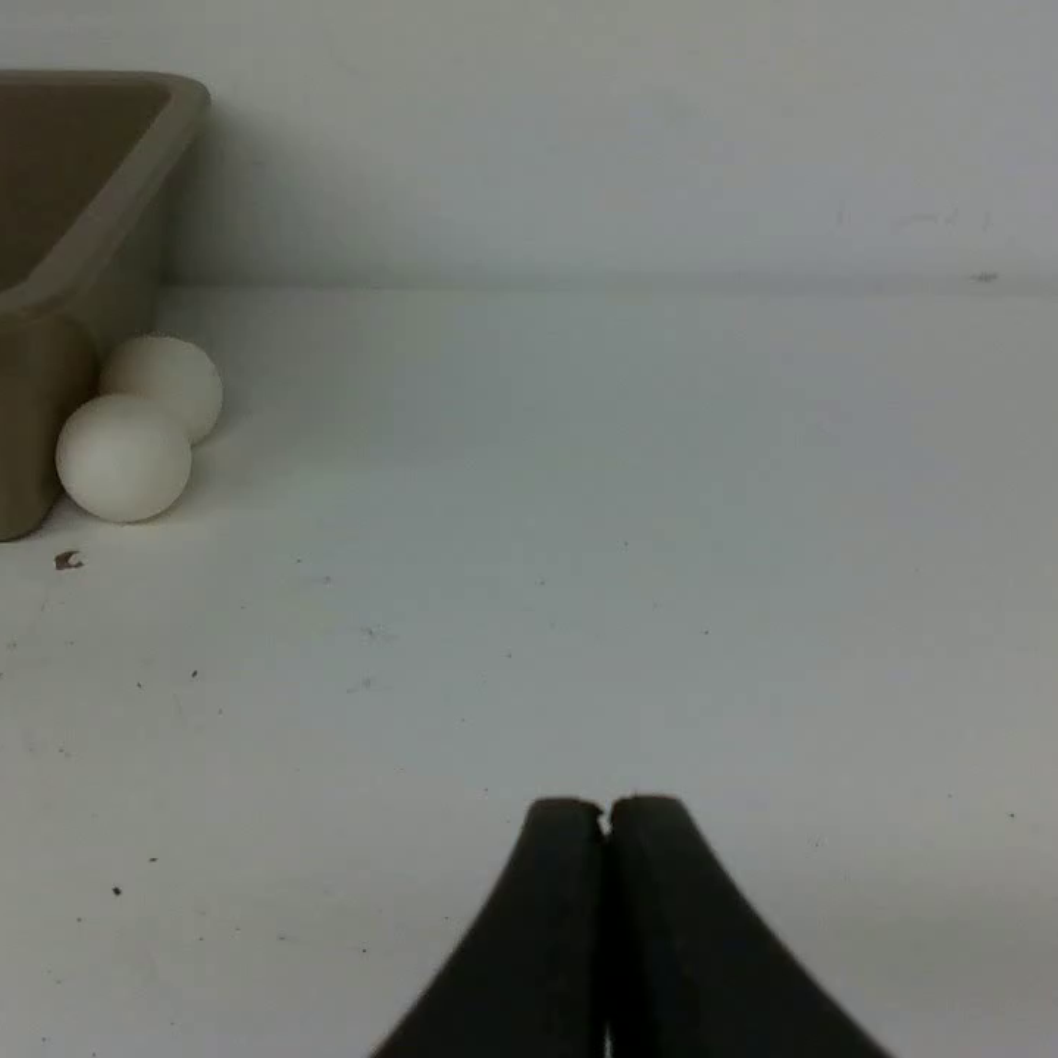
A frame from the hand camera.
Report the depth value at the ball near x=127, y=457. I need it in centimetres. I'd estimate 41.1 cm.
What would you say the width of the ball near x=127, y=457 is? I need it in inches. 1.6 in
